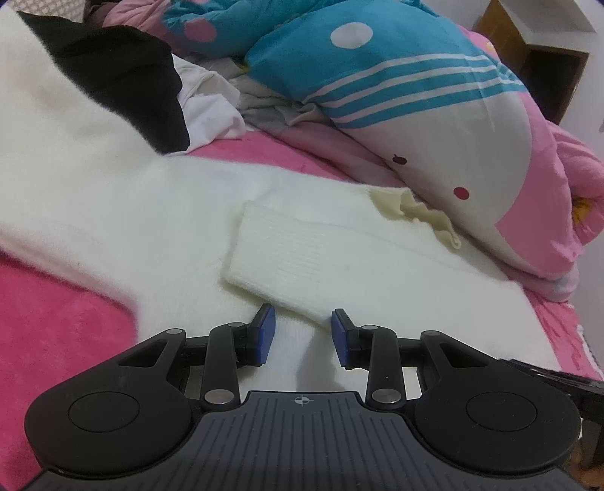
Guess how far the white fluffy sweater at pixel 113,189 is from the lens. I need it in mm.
~170 millimeters
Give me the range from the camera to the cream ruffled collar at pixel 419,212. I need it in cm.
~33.6 centimeters
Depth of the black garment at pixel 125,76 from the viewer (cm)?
~18.2 centimeters
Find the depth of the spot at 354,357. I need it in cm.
~10.4 centimeters
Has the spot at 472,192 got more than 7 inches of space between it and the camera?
Yes
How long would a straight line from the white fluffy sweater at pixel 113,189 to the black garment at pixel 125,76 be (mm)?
~115 millimeters
